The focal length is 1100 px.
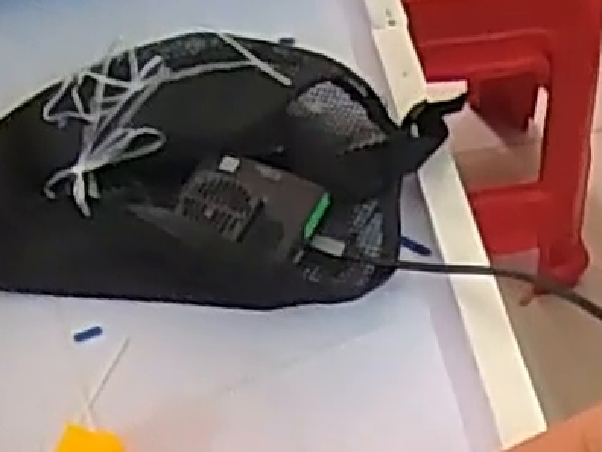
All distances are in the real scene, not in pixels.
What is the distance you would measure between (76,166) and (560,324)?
0.97 metres

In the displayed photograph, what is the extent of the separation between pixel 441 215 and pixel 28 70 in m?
0.33

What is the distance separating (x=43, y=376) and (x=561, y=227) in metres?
0.94

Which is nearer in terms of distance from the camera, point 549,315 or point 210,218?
point 210,218

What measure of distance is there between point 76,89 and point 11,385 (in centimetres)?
19.5

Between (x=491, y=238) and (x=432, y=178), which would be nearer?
(x=432, y=178)

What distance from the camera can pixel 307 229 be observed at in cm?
62.5

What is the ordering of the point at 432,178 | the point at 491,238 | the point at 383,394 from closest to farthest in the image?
the point at 383,394 → the point at 432,178 → the point at 491,238

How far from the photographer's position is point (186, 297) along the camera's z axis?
2.018ft

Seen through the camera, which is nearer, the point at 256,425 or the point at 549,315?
the point at 256,425

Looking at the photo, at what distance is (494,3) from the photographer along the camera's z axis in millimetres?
1164

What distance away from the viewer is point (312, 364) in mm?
595

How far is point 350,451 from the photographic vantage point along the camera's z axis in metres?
0.56

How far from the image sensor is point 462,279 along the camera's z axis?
59.6cm

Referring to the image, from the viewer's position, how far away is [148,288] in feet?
2.02

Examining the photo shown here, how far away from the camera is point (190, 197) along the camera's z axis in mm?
599

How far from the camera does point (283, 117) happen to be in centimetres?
64.8

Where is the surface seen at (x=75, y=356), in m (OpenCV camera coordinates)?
(-0.124, 0.072, 0.597)

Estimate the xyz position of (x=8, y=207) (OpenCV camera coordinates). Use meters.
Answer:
(-0.169, -0.010, 0.626)

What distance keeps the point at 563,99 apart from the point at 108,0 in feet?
2.21

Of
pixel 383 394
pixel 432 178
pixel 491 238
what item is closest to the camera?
pixel 383 394

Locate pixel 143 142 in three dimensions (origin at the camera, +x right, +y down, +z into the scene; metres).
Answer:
(-0.088, -0.047, 0.613)

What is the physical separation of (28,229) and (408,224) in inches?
8.62
